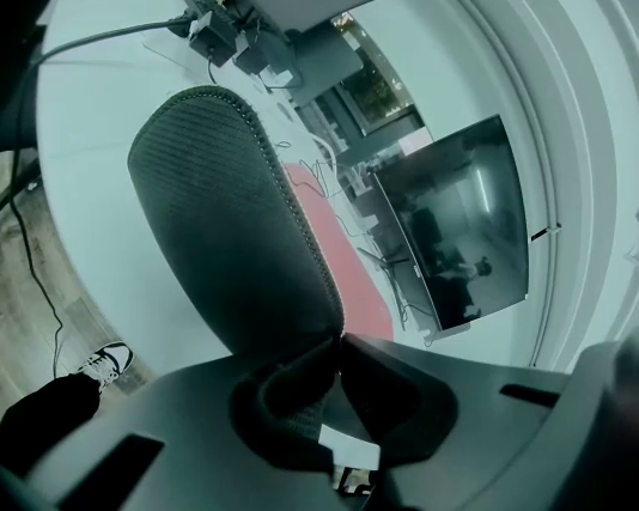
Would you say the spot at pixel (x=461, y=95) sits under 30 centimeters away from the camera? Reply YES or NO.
NO.
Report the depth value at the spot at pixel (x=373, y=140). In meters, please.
Approx. 0.753 meters.
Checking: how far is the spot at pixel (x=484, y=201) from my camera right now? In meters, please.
Approx. 0.348 meters.
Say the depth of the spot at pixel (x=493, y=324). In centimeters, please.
Approx. 77.0 centimeters.
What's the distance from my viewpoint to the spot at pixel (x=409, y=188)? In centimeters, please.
Approx. 40.0 centimeters.
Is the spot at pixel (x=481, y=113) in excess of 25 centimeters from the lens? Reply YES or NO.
YES.
